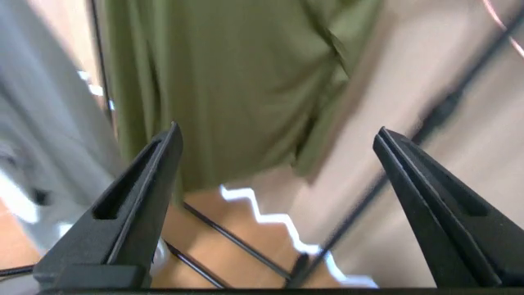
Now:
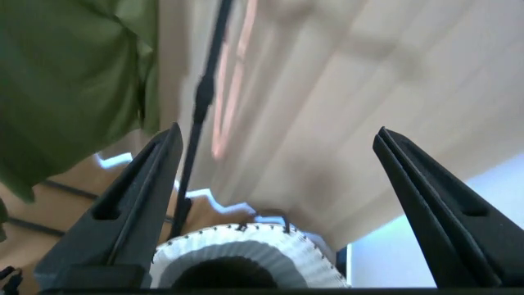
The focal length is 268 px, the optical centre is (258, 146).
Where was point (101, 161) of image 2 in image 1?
[224, 192]
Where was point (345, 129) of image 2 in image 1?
out of view
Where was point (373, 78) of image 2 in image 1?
out of view
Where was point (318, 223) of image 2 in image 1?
out of view
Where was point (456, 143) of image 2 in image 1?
out of view
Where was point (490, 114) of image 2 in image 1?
out of view
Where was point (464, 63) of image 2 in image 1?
out of view
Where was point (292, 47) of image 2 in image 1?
out of view
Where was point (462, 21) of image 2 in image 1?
out of view
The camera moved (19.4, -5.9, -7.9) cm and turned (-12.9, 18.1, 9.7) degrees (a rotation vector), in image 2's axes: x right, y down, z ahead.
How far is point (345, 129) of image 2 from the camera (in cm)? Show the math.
In image 1: out of view, so can't triangulate
Estimated depth ≈ 78.4 cm
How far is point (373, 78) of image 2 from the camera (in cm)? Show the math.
In image 1: out of view, so can't triangulate
Estimated depth ≈ 63.1 cm
